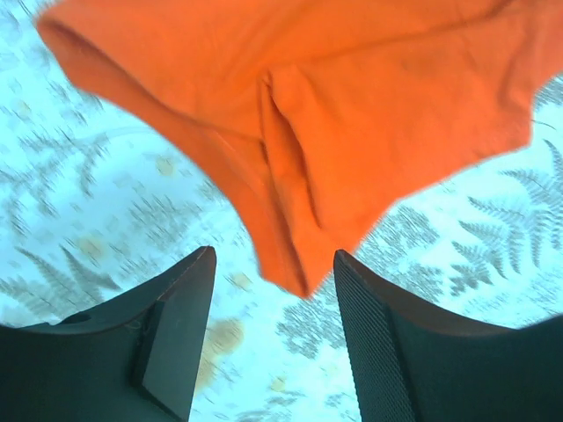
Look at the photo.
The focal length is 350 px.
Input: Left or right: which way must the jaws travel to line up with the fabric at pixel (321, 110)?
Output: right
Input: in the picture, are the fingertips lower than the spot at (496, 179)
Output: yes
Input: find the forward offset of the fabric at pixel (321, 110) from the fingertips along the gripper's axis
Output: around 11 cm
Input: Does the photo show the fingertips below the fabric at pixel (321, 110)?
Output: yes
